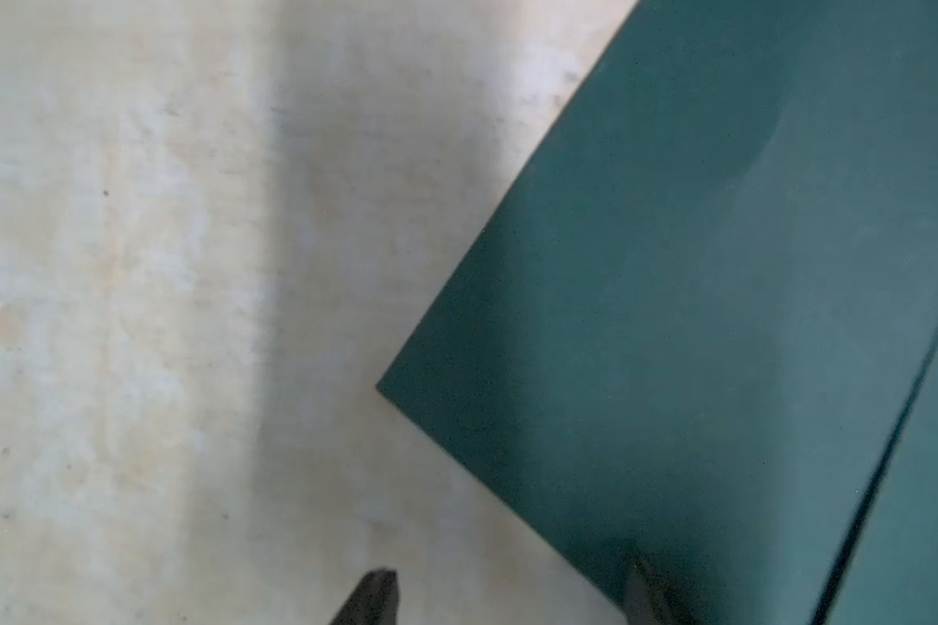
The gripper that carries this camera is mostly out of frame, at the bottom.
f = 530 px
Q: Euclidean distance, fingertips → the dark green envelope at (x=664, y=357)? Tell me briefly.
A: Approximately 0.051 m.
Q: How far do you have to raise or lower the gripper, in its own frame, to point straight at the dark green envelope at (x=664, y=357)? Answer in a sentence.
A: You'd move 0.037 m up.
